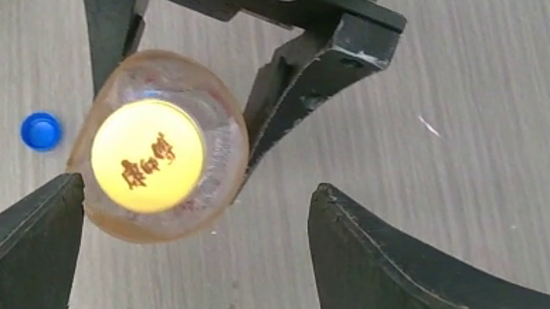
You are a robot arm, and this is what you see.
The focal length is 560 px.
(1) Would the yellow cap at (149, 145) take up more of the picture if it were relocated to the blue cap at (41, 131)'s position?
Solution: no
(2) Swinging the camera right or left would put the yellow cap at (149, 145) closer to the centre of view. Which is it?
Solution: left
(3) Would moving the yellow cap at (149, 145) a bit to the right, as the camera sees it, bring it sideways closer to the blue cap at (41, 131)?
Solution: no
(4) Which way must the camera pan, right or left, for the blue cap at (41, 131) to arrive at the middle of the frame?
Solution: left
